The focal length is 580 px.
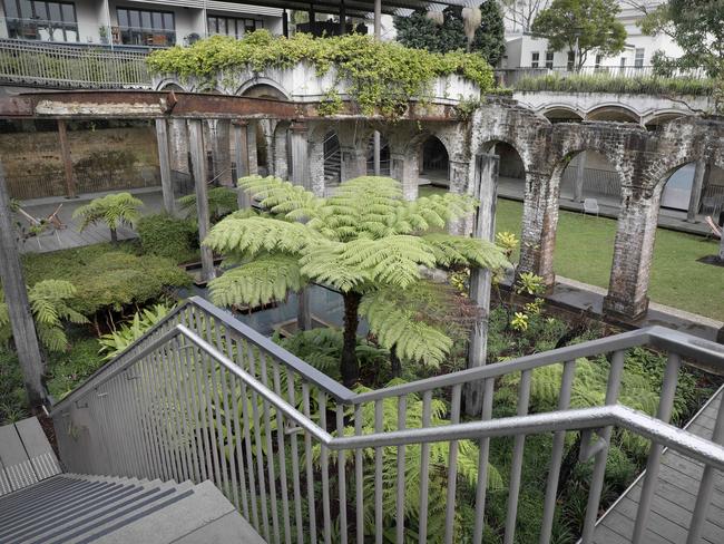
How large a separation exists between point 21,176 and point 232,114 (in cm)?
1524

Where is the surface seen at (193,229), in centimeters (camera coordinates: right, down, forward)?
(-378, -96, 1298)

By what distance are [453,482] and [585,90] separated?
2086 cm

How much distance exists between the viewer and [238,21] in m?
25.1

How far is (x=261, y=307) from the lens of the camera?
10156mm

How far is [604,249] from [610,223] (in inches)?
122

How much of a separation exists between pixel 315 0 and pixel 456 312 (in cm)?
1319

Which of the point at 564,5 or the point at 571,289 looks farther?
the point at 564,5

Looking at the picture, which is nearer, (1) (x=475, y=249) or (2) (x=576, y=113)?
(1) (x=475, y=249)

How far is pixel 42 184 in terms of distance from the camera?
19781 mm

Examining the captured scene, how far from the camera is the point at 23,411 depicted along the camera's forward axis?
24.2 ft

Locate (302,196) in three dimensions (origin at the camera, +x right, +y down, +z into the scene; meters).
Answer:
(-0.68, -0.86, 6.66)

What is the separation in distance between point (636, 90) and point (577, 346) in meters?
20.4

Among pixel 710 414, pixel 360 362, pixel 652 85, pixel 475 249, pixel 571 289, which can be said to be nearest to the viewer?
pixel 710 414

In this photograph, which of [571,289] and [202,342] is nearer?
[202,342]

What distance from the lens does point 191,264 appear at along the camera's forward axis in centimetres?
1249

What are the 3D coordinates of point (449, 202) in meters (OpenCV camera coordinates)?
(0.93, -0.74, 6.17)

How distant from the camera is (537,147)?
1088 centimetres

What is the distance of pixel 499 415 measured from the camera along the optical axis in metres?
6.38

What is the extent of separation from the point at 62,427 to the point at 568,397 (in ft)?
19.9

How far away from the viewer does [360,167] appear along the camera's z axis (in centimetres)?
1464

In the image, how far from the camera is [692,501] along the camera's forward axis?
1773mm

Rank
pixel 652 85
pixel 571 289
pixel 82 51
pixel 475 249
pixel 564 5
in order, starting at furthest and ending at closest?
pixel 564 5 > pixel 652 85 > pixel 82 51 > pixel 571 289 > pixel 475 249
